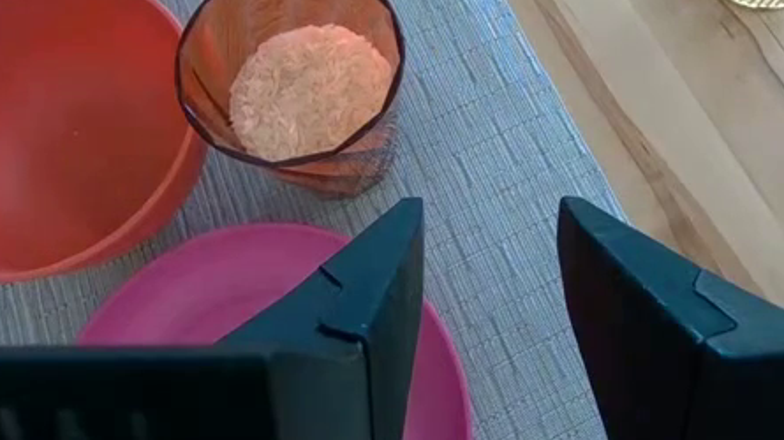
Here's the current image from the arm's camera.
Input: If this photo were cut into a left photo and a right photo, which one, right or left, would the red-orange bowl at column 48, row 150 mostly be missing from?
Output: right
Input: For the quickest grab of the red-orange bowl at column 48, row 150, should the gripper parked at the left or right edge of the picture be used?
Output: left
